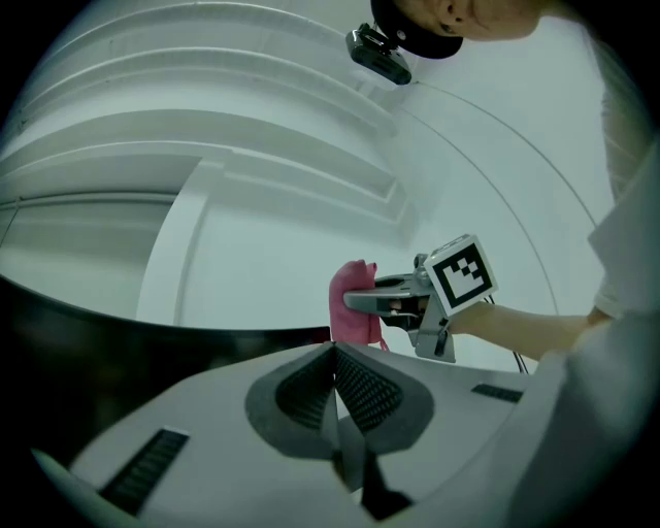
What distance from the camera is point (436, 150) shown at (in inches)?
25.85

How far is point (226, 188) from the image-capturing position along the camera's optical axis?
0.417 metres

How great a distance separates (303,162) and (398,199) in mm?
576

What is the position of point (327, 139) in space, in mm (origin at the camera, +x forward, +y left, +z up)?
(634, 13, 604)

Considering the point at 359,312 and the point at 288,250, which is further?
the point at 288,250

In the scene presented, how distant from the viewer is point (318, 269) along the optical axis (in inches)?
18.02

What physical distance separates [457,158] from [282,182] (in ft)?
2.885

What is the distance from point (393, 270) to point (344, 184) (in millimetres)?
495

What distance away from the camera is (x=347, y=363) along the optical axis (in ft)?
0.292

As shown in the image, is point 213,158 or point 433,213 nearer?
point 213,158

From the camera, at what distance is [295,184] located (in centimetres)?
57.4

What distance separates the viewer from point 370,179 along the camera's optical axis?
82.4cm

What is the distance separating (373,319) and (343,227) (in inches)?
17.32

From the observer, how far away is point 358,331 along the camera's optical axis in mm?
225

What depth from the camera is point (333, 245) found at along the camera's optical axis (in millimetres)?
530

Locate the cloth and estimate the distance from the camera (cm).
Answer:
(351, 326), 22.8 cm

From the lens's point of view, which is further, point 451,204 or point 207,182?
point 451,204

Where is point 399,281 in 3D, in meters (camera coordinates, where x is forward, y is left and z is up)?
(0.227, -0.107, -0.025)
